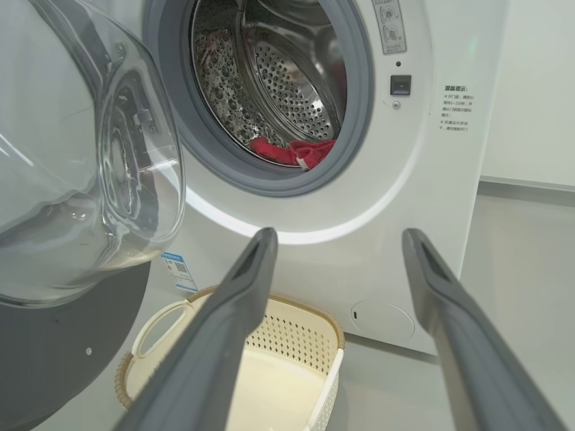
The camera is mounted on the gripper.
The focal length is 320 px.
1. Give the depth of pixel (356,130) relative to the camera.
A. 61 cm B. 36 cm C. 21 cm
B. 36 cm
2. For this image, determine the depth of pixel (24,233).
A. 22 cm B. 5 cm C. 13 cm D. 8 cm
A. 22 cm
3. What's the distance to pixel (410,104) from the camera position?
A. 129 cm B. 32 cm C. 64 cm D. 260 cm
B. 32 cm
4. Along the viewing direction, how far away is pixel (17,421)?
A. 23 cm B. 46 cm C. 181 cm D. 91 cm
A. 23 cm
